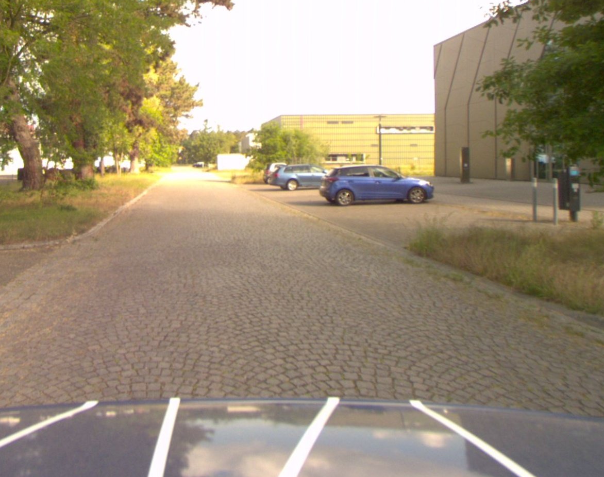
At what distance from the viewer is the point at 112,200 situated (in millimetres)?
16074

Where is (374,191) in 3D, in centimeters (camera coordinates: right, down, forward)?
(234, -178, 1825)

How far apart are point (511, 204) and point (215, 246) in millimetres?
12814

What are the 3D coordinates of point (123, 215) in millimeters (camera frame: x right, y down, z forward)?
(-5941, -686, 14758)

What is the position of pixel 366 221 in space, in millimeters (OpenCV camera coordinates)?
(1666, -548, 14848)

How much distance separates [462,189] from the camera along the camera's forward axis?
2595 cm

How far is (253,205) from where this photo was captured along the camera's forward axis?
1873cm

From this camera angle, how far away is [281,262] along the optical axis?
8110 millimetres

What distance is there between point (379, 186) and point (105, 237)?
35.3 ft

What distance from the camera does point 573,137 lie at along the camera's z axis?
22.9 feet

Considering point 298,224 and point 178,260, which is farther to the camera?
point 298,224

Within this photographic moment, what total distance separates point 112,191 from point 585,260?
635 inches

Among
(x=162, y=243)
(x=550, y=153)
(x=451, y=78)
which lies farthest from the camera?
(x=451, y=78)

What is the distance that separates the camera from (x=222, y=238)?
406 inches

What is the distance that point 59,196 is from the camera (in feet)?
48.3

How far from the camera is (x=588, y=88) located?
22.5ft

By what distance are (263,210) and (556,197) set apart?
8148 mm

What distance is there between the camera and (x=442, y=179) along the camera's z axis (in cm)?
3471

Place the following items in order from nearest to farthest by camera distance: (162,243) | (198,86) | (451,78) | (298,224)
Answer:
(162,243) → (298,224) → (451,78) → (198,86)

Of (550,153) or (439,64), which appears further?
(439,64)

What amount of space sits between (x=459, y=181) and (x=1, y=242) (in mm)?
28851

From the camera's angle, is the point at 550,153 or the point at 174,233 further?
the point at 174,233

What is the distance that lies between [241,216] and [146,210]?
363 centimetres
